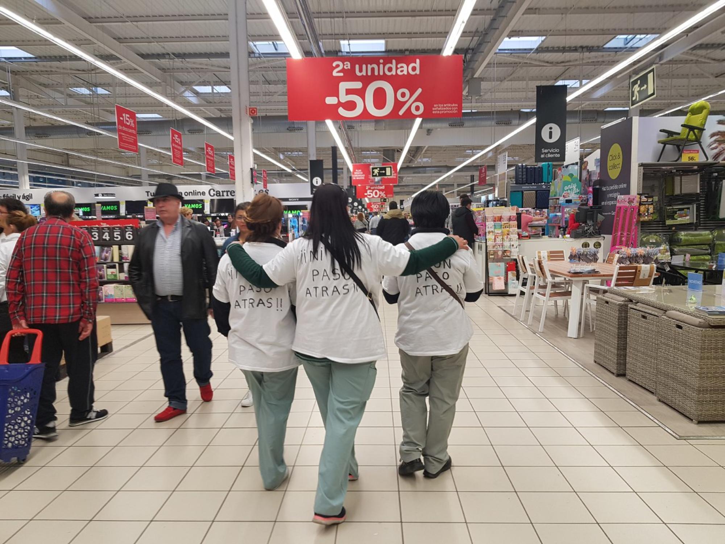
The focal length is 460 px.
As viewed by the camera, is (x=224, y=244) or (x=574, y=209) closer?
(x=224, y=244)

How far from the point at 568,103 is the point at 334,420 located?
17.1 metres

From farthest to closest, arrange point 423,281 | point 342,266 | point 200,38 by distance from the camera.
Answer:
point 200,38 > point 423,281 > point 342,266

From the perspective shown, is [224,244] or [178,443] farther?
[224,244]

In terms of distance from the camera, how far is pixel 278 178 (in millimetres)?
36281

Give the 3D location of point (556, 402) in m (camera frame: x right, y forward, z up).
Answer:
(1.56, 3.66, -1.05)

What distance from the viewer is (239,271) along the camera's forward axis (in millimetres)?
2182

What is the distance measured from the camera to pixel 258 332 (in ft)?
7.61

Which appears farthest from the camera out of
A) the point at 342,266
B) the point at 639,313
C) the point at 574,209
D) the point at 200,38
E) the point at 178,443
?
the point at 200,38

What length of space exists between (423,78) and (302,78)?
1.39 metres

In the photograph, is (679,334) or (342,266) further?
(679,334)

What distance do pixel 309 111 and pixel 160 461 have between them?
399 cm

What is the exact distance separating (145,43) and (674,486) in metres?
12.3

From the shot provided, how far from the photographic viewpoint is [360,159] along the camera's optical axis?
28.8 meters

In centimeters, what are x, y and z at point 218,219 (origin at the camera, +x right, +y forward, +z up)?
(-431, 1368, 155)

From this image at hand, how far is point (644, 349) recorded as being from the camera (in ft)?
12.2

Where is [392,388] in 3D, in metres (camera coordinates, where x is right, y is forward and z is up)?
(0.26, 4.05, -1.03)

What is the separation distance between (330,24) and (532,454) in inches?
383

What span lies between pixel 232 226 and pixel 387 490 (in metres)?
2.83

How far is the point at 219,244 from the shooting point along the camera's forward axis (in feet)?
25.8

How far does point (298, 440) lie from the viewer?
310 centimetres

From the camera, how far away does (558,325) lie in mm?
6383

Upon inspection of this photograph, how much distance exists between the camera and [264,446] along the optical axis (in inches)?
95.0
